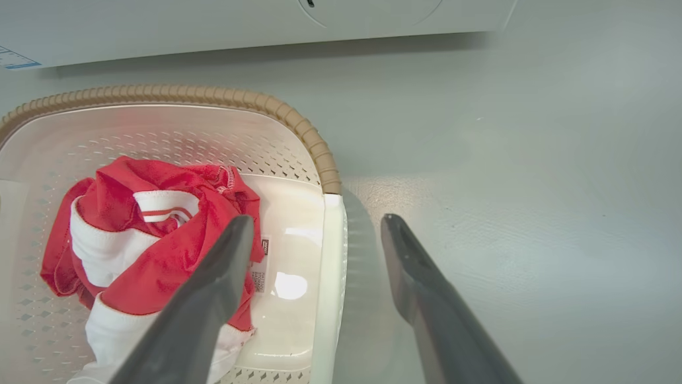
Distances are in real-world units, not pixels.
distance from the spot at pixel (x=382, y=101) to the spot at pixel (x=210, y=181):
7.1 inches
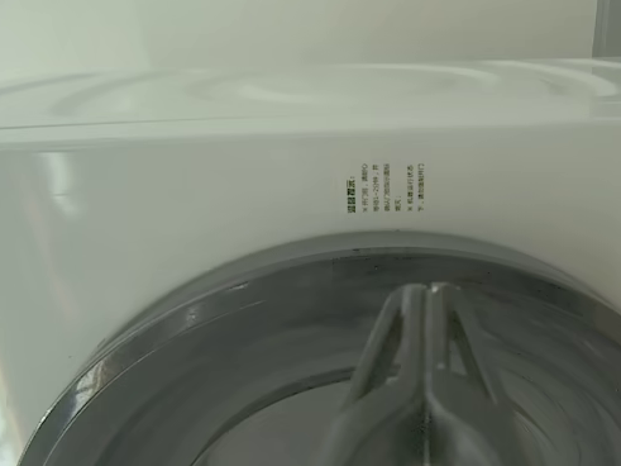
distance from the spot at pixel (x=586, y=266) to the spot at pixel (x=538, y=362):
2.9 inches
